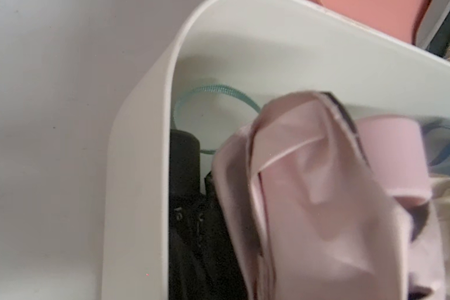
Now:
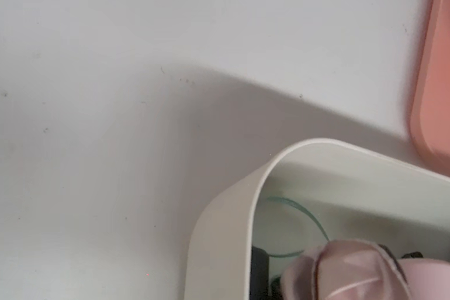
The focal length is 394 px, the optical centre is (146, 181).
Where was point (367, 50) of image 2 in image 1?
out of view
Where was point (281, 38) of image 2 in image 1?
out of view
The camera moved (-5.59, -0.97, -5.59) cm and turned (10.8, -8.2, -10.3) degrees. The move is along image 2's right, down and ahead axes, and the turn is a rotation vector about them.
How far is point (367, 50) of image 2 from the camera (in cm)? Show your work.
In image 1: out of view, so can't triangulate
Depth ≈ 32.9 cm
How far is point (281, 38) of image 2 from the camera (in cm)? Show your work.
In image 1: out of view, so can't triangulate
Depth ≈ 29.9 cm
